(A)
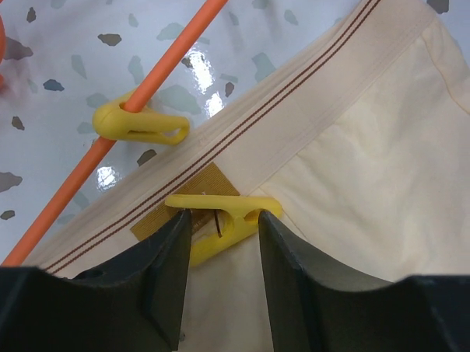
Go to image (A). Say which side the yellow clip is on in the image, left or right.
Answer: left
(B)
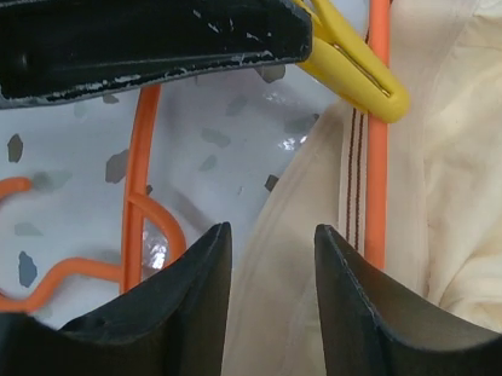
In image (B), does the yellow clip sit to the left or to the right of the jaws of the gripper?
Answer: right
